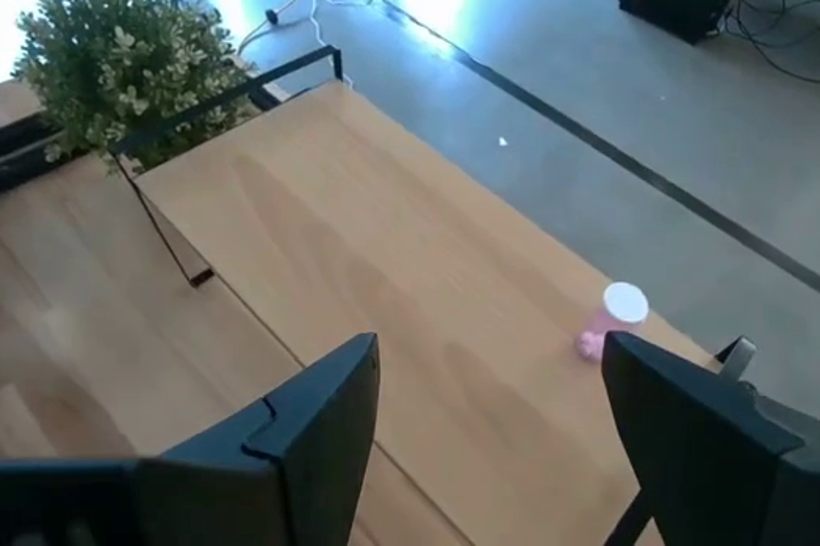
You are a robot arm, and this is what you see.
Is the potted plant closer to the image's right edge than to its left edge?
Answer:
No
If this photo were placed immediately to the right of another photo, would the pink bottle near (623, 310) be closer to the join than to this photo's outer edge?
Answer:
No
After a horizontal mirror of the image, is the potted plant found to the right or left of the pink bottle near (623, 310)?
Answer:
Right
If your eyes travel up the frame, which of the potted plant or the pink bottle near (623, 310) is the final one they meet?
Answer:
The potted plant
